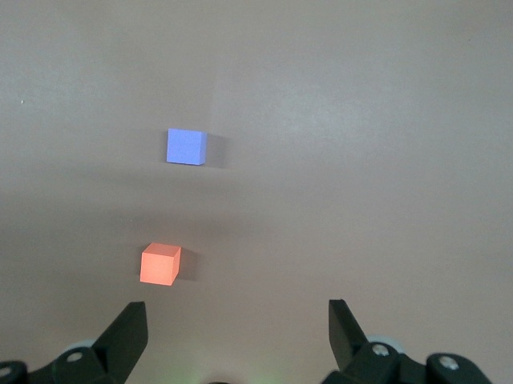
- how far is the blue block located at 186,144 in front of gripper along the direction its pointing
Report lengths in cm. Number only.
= 41.2
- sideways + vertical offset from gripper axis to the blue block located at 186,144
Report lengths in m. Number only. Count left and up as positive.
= +0.116, +0.101
